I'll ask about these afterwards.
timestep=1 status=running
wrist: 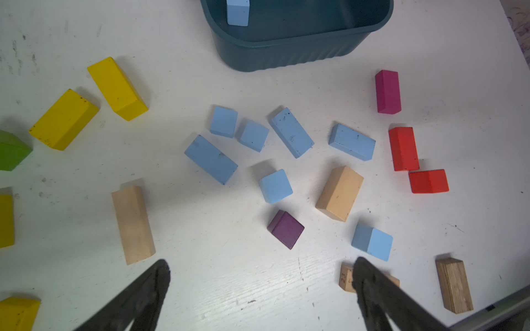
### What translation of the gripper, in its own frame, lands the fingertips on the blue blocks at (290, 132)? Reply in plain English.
I'd say 0.038 meters to the right, 0.010 meters up and 0.174 meters forward.

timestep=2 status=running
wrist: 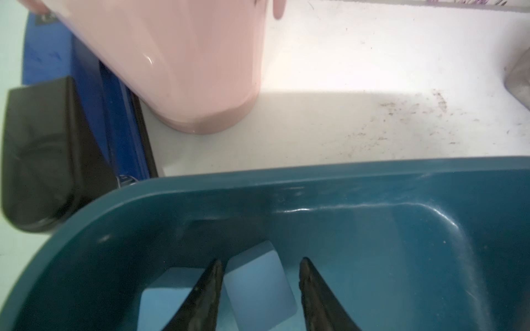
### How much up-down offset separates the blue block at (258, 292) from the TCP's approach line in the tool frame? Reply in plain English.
0.008 meters down in the tool frame.

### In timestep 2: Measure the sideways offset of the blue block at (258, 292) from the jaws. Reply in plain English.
Maybe 0.002 meters to the left.

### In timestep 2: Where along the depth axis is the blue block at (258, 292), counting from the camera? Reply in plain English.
Roughly 0.093 meters.

